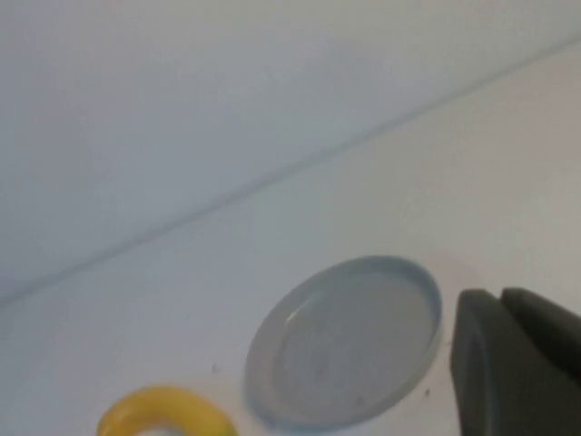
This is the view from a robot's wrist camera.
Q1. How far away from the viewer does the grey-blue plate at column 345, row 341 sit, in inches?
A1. 18.5 inches

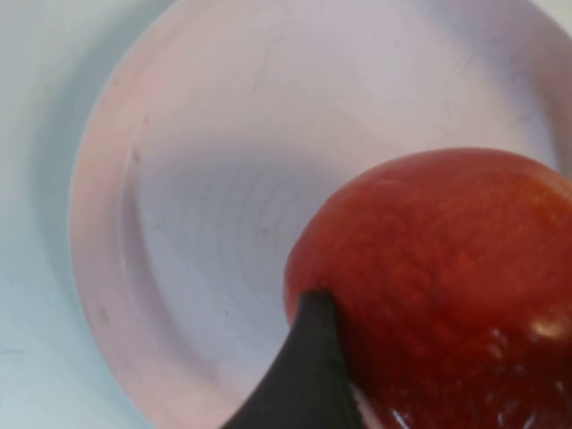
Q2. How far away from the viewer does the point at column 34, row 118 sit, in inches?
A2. 8.0 inches

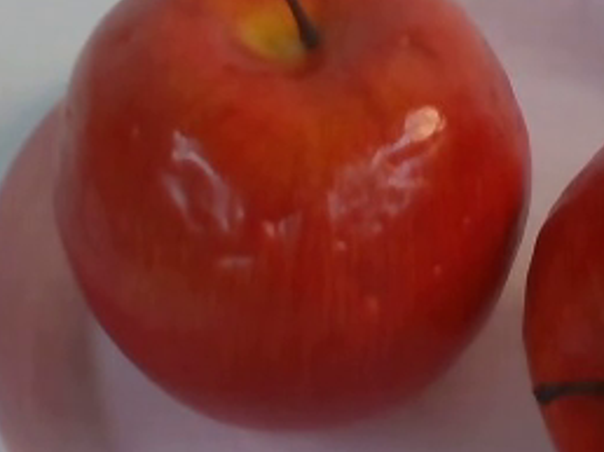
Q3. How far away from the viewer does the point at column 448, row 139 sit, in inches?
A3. 8.5 inches

